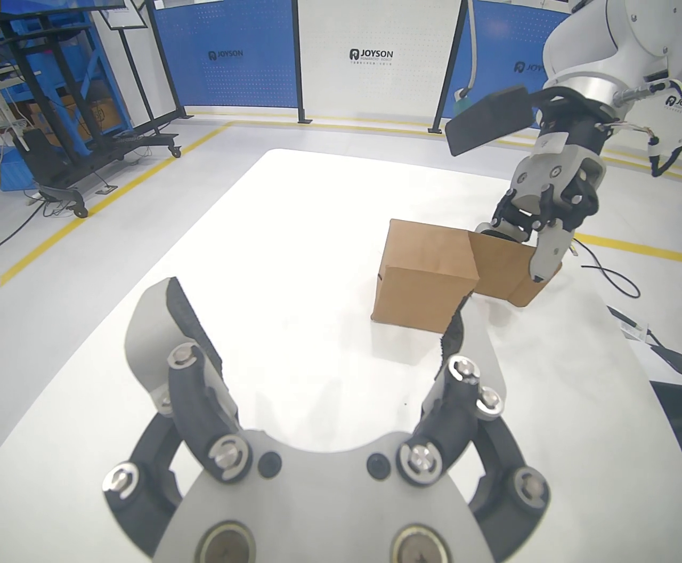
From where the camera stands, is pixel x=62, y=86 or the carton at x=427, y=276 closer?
The carton at x=427, y=276
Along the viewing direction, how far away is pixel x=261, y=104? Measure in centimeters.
281.8 centimeters
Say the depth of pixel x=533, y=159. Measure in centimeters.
23.7 centimeters
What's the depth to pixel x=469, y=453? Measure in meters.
0.196 meters
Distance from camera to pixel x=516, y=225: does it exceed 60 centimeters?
No
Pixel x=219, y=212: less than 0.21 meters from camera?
No
